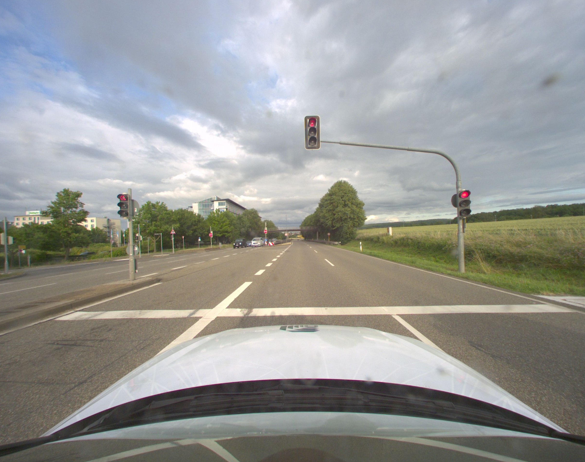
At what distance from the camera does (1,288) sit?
4522 millimetres

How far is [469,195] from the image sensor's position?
9664 millimetres

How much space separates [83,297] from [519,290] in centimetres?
1142

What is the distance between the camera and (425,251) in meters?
18.5

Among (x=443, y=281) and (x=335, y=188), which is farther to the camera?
(x=335, y=188)

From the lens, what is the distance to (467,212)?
9.77 meters

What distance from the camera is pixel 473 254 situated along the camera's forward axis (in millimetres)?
13280

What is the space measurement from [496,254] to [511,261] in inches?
29.2

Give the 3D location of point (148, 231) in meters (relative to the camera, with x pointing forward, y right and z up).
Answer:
(47.41, -28.71, -0.10)

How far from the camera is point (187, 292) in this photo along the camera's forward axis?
271 inches

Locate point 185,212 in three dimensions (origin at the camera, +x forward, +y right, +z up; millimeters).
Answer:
(68540, -30830, 5218)

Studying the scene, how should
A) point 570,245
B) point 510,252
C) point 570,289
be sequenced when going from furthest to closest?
point 510,252 > point 570,245 > point 570,289

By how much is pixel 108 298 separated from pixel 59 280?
26.3 ft

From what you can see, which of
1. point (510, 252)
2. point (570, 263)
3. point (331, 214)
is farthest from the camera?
point (331, 214)

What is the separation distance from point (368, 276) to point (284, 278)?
3161mm

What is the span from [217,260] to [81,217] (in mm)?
42244

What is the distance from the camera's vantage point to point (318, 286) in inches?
287

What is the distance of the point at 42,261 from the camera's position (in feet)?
147

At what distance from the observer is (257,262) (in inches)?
600

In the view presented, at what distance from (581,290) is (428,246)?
1280cm

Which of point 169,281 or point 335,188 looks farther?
point 335,188

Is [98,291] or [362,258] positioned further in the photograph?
[362,258]

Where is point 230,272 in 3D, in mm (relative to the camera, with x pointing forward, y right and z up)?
(10813, -2811, -1887)
